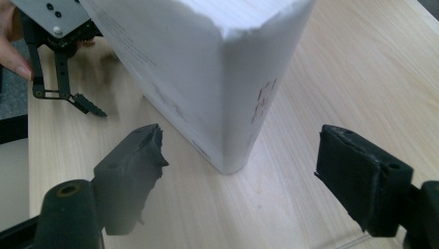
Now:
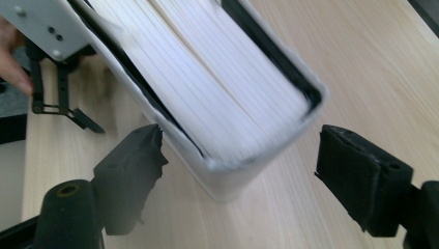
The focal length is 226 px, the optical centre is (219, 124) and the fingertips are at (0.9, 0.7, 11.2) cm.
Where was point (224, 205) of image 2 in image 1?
[230, 177]
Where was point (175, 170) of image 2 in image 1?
[180, 148]
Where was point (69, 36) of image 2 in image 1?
[68, 13]
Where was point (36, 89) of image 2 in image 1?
[36, 73]
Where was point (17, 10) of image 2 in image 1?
out of view
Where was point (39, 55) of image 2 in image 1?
[37, 40]
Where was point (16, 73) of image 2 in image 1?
[14, 58]
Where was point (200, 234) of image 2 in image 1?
[209, 206]
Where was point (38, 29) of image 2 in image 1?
[37, 6]
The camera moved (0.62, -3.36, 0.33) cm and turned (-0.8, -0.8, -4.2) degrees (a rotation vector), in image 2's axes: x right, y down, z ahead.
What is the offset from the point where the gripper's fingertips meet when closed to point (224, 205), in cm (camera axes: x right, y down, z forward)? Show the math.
Same point in image 1: (230, 177)
Lens distortion: small
Without the rotation = (230, 177) rotated by (0.8, 0.8, 4.2) degrees = (229, 174)
Shift in y = 174 - 205 = -31 px
Pixels from centre = 174 - 124 = 50 px
Depth = (focal length * move down - pixels from centre * move ahead) / shift = (226 * (-3.36) - 50 * 0.33) / (-31) = (-759.36 - 16.5) / (-31) = -775.86 / (-31) = 25.0 cm
Right of the camera = (x - centre x) * depth / focal length = (224 - 219) * 25.0 / 226 = 0.6 cm
Down from the camera = (y - centre y) * depth / focal length = (205 - 124) * 25.0 / 226 = 9.0 cm
Offset = (right, down, depth) - fingertips = (0.6, 9.0, 25.0) - (0.9, 0.7, 11.2) = (-0.3, 8.3, 13.8) cm
Between the fingers? no
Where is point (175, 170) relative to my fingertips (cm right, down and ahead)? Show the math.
Same point in image 1: (180, 148)
Lens distortion: small
Without the rotation = (180, 148) rotated by (0.8, 0.8, 4.2) degrees = (182, 142)
Shift in y = 142 - 170 = -28 px
Pixels from centre = 142 - 124 = 18 px
Depth = (focal length * move down - pixels from centre * move ahead) / shift = (226 * (-3.36) - 18 * 0.33) / (-28) = (-759.36 - 5.94) / (-28) = -765.3 / (-28) = 27.3 cm
Right of the camera = (x - centre x) * depth / focal length = (175 - 219) * 27.3 / 226 = -5.3 cm
Down from the camera = (y - centre y) * depth / focal length = (170 - 124) * 27.3 / 226 = 5.6 cm
Offset = (right, down, depth) - fingertips = (-5.3, 5.6, 27.3) - (0.9, 0.7, 11.2) = (-6.2, 4.9, 16.1) cm
Between the fingers? no
